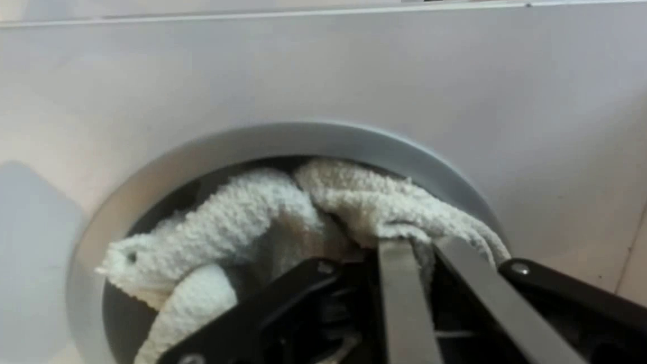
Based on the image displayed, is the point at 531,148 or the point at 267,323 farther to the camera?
the point at 531,148

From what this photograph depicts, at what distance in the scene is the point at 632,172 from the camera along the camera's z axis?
0.136 m

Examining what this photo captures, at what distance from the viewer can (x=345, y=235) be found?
13.1cm

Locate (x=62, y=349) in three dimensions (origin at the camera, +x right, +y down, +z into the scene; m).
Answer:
(-0.099, 0.064, 0.155)

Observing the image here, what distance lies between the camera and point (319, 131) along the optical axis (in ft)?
0.399

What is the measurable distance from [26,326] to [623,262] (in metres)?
0.220

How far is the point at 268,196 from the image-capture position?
0.124 metres

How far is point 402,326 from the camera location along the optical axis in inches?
3.41

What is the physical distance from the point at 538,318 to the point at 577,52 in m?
0.076

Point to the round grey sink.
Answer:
(317, 135)

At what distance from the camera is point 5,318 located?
147 millimetres

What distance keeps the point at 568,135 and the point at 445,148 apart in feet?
0.127

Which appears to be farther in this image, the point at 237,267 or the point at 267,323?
the point at 237,267

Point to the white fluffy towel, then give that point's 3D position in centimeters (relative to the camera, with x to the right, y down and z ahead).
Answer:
(238,210), at (-2.6, 0.8, 12.4)

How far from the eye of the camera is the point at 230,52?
4.42 inches

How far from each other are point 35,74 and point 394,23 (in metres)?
0.099

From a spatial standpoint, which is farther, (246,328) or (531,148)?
(531,148)

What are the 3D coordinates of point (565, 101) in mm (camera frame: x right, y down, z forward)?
(72, -24, 124)

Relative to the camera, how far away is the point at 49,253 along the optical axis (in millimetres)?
136
